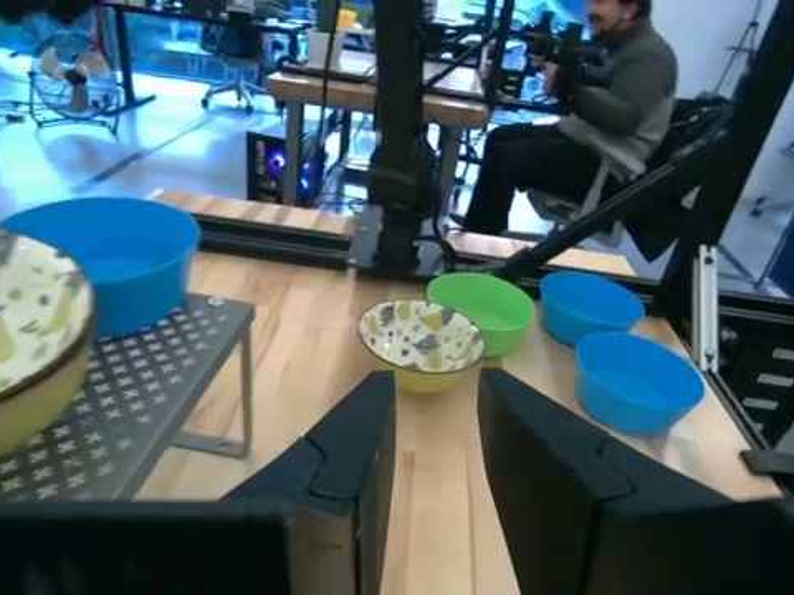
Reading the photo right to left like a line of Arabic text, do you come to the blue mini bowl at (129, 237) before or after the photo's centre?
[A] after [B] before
[A]
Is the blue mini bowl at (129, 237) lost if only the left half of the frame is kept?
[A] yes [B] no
[B]
